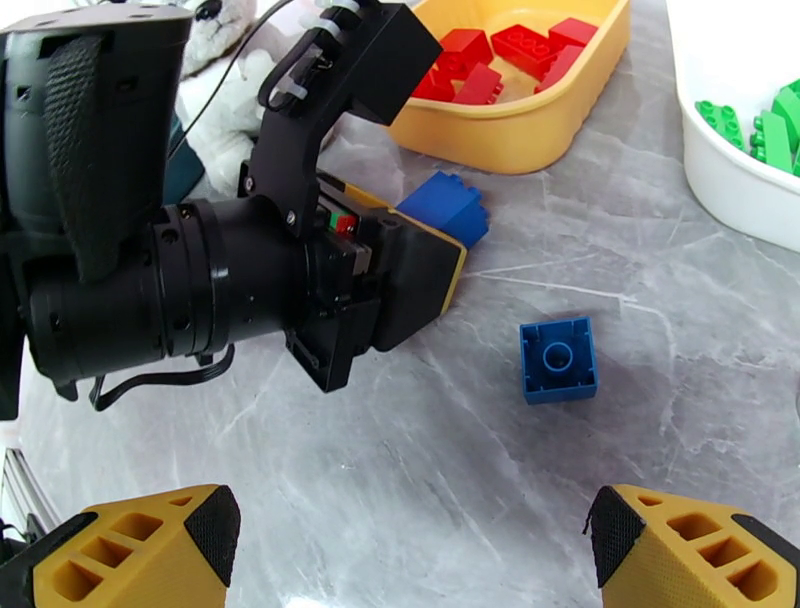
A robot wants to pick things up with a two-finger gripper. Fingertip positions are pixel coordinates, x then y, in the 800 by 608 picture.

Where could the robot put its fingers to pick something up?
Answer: [[501, 373], [615, 362]]

